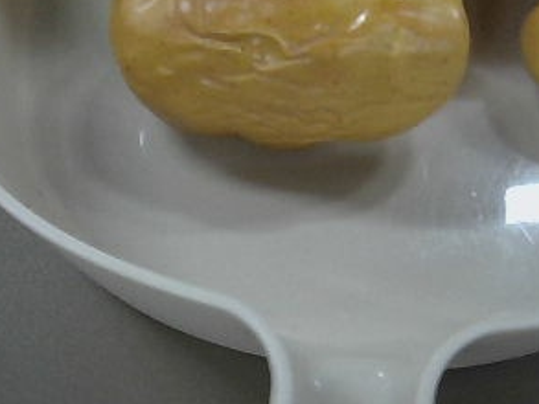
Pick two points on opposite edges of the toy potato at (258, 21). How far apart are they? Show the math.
Actual size ≈ 8.6 cm
Edges: (111, 21), (468, 21)
Apparent size = 468 - 111 = 357 px
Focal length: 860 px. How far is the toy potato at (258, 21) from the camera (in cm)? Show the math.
Depth = focal length · actual size / apparent size = 860 · 8.6 / 357 = 20.7 cm
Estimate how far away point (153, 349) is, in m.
0.23
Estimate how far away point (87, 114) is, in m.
0.25
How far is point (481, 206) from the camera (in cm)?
24.0
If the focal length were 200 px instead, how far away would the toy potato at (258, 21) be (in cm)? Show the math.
Depth = focal length · actual size / apparent size = 200 · 8.6 / 357 = 4.8 cm
